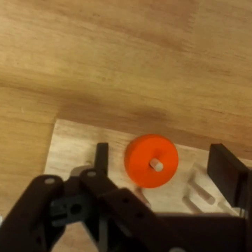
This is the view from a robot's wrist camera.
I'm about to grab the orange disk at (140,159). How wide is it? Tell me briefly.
I'd estimate 1.4 inches.
